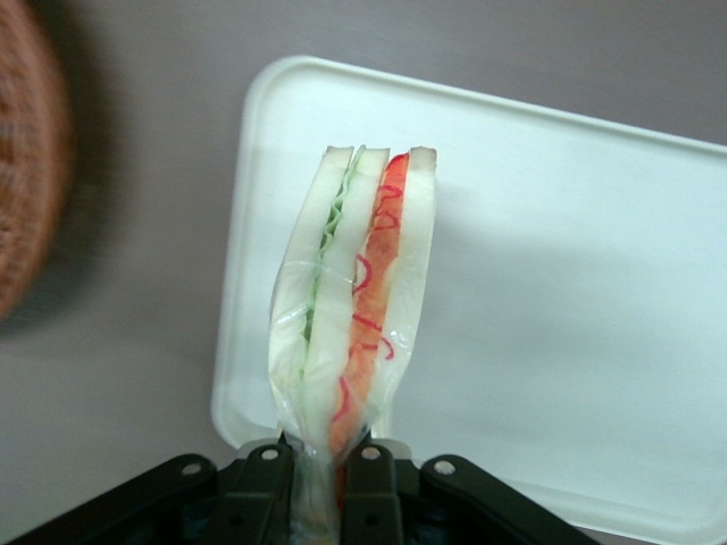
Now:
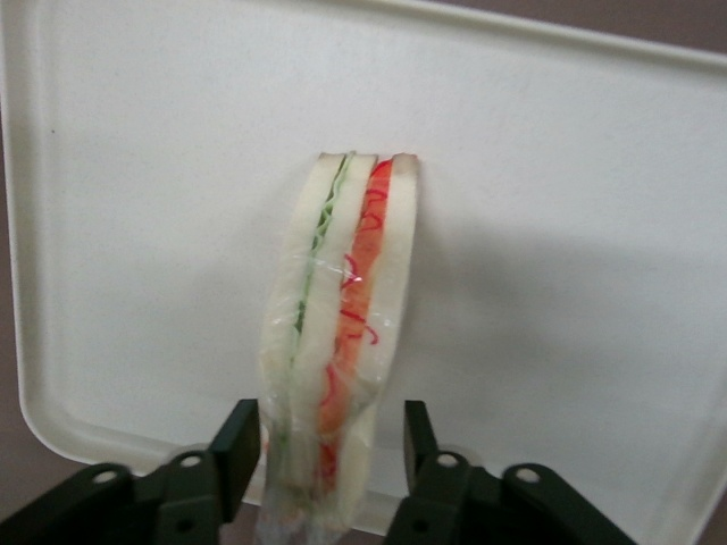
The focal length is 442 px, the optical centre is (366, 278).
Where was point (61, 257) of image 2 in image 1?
[262, 291]
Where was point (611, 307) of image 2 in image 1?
[698, 335]
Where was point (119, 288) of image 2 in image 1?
hidden
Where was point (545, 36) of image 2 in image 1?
[668, 141]
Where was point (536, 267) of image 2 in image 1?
[644, 305]
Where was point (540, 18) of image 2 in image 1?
[665, 128]
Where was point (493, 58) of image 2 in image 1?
[628, 155]
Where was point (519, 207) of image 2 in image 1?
[636, 261]
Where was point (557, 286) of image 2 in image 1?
[658, 319]
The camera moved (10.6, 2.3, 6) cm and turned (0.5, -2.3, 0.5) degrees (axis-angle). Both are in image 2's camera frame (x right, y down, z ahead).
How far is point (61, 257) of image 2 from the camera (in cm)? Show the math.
In image 1: (262, 291)
Lens distortion: small
Without the rotation = (262, 291) rotated by (-0.5, 2.3, -0.5) degrees = (281, 296)
Parallax in x = 281 - 61 = 220 px
Pixels from centre = 281 - 366 = -85 px
Depth = (focal length * move right - pixels from centre * move ahead) / parallax = (442 * 10.6 - (-85) * 6) / 220 = (4685.2 - (-510)) / 220 = 5195.2 / 220 = 23.6 cm
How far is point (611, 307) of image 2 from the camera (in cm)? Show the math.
In image 1: (698, 335)
Lens distortion: small
Without the rotation = (698, 335) rotated by (-0.5, 2.3, -0.5) degrees = (728, 338)
Parallax in x = 728 - 611 = 117 px
Pixels from centre = 728 - 366 = 362 px
Depth = (focal length * move right - pixels from centre * move ahead) / parallax = (442 * 10.6 - 362 * 6) / 117 = (4685.2 - 2172) / 117 = 2513.2 / 117 = 21.5 cm
